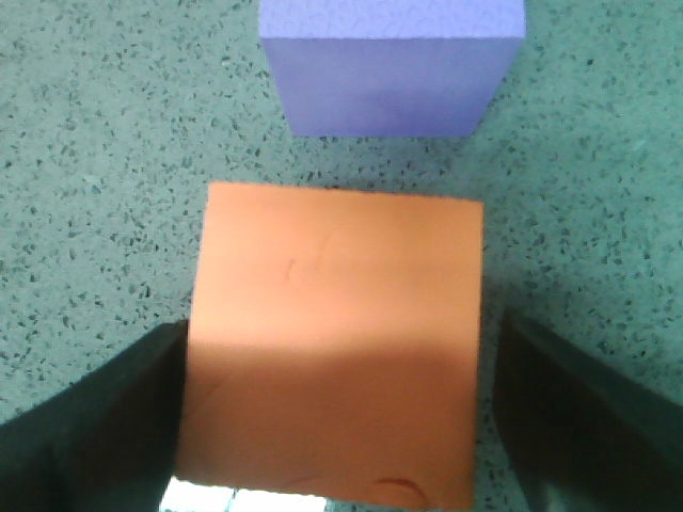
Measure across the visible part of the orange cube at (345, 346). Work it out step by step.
Actual span: about 5.9 cm
Edge pixels: (188, 334), (477, 357)
Apparent span = sqrt((477 - 188)^2 + (357 - 334)^2) = 290 px
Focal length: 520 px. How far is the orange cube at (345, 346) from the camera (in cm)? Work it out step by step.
Distance from the camera = focal length * actual span / apparent span = 520 * 5.9 / 290 = 10.6 cm
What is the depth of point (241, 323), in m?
0.110
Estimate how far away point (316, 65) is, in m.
0.132
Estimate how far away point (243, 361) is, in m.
0.107
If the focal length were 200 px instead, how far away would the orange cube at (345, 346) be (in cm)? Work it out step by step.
Distance from the camera = focal length * actual span / apparent span = 200 * 5.9 / 290 = 4.1 cm
